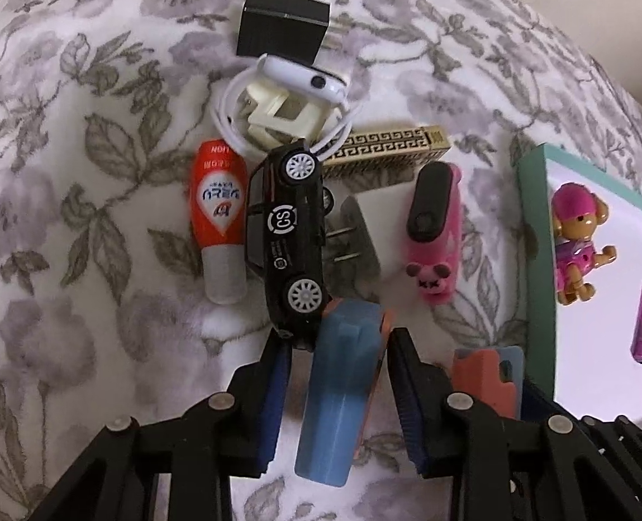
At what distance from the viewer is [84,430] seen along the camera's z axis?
12.1 centimetres

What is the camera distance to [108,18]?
171 mm

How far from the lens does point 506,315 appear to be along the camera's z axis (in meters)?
0.183

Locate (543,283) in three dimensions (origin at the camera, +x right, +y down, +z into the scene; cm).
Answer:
(13.0, 1.5, 17.0)

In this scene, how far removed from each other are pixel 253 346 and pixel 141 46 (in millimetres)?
203

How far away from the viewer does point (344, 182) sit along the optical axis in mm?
179

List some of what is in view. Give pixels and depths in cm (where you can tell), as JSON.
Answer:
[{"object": "blue-and-orange block", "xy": [338, 397], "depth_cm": 10.0}, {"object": "floral blanket", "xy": [31, 230]}, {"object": "toy dog", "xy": [578, 241], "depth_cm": 17.2}, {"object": "cream stand", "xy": [293, 96]}]

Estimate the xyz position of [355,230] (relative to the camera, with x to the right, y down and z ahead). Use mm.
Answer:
(16, -14, 160)

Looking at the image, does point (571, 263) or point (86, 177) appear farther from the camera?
point (571, 263)

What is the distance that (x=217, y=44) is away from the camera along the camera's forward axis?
0.184 m

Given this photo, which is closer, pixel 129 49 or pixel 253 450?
pixel 253 450

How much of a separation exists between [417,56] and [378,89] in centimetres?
5.7

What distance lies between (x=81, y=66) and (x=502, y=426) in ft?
0.921

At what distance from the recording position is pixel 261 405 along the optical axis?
0.272ft

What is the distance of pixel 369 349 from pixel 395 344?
0.050 feet

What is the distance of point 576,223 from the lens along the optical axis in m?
0.175

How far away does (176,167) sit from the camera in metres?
0.161

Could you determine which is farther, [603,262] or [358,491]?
[603,262]
